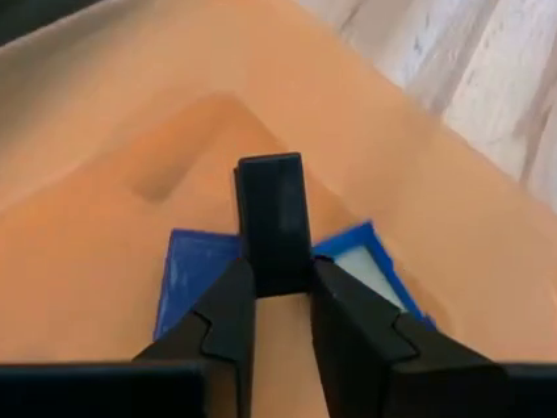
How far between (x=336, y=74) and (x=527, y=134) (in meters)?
0.101

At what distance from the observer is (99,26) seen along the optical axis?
15.9 cm

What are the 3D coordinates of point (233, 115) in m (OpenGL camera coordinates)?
(-0.024, 0.049, -0.218)

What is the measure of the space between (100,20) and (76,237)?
0.091m

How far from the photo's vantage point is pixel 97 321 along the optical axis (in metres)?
0.164

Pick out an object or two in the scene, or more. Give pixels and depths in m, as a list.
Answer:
- orange tray (54, 228): 0.181 m

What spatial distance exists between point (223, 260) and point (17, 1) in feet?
1.573

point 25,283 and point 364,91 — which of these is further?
point 364,91

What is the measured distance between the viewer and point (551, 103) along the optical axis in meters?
0.238

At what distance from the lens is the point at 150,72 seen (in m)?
0.196

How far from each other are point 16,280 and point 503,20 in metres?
0.301

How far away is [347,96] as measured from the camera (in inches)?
9.05

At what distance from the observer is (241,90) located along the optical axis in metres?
0.225

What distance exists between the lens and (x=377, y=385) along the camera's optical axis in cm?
6.2

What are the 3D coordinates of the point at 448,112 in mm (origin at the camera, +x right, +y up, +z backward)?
(88, 51, -229)

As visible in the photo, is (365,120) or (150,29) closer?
(150,29)

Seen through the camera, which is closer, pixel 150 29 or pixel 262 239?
pixel 262 239

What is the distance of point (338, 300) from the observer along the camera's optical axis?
0.080 metres
